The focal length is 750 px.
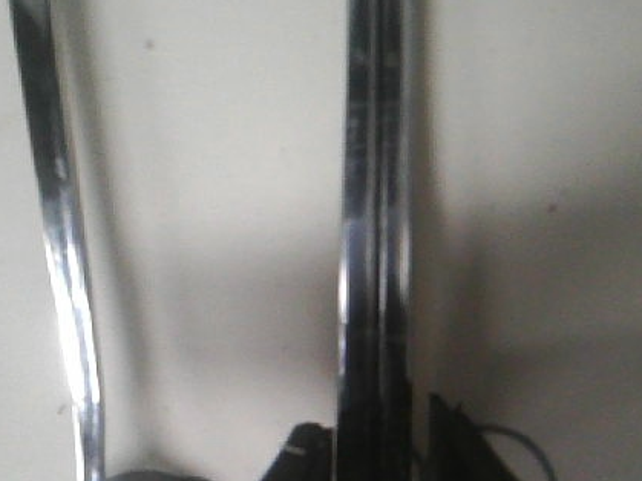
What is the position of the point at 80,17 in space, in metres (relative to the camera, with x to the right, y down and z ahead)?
(-0.039, -0.036, 0.128)

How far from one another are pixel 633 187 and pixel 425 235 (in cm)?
3.2

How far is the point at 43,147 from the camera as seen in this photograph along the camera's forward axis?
0.134 meters

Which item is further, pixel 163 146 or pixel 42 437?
pixel 42 437

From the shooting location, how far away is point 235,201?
0.129 metres

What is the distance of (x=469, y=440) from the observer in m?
0.102

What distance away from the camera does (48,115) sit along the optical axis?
0.433 ft

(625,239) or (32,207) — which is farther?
(32,207)

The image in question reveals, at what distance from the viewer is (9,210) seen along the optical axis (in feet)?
0.460

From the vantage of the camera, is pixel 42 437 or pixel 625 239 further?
pixel 42 437

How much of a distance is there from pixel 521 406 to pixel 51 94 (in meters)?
0.094

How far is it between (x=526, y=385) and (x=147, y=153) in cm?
7.4

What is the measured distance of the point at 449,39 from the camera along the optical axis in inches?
4.47

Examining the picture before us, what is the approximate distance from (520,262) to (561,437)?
3.1 centimetres

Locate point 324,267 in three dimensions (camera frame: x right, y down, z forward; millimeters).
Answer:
(1, 5, 127)

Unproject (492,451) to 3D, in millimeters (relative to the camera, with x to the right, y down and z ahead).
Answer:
(23, 28, 98)

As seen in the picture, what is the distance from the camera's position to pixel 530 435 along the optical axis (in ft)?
0.407

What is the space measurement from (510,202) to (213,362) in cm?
6.0

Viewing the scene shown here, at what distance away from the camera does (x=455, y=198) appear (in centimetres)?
11.9

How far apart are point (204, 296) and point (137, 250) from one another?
0.047 ft

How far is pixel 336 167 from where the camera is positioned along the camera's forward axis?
12.3 centimetres
